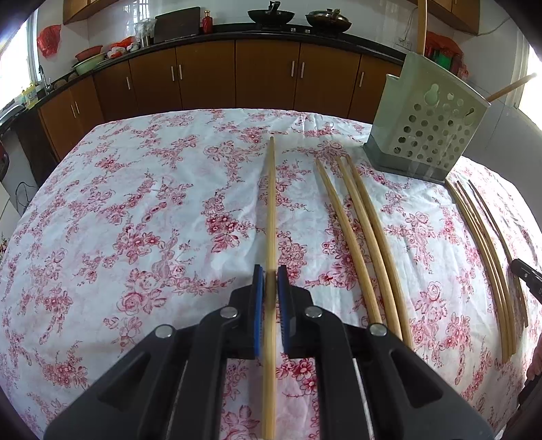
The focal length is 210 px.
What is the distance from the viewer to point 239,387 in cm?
8.7

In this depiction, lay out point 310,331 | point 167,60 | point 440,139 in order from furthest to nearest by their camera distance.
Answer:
point 167,60 → point 440,139 → point 310,331

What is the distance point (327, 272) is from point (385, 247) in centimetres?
5.5

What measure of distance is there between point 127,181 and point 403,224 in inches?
11.01

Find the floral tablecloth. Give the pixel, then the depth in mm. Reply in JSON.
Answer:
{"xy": [150, 210], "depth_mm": 159}

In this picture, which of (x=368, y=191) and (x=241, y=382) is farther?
(x=368, y=191)

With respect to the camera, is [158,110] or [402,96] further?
[158,110]

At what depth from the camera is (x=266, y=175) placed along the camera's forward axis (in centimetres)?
19.6

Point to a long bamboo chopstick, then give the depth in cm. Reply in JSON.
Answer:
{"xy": [271, 203], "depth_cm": 17.0}

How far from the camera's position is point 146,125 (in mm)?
267

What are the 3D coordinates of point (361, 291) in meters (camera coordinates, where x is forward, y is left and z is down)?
(0.128, -0.061, 0.048)

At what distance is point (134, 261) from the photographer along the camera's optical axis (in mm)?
129

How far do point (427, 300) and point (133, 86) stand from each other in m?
1.750

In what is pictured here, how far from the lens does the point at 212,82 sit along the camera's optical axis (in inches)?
43.03

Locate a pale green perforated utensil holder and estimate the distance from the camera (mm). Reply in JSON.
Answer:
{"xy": [427, 124], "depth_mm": 162}

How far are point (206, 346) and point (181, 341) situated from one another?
0.014 meters

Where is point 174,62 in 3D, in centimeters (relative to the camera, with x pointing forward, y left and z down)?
(94.7, 61.3, -100.8)

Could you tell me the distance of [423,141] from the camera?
0.594 feet

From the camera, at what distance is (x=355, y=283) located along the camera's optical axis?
132 millimetres

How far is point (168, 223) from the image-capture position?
15.3 centimetres
